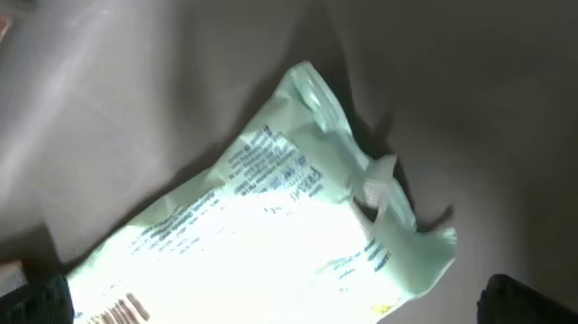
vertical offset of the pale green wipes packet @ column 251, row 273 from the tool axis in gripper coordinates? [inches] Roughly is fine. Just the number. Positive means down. 1
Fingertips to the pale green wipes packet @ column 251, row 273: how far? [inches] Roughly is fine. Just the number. 2
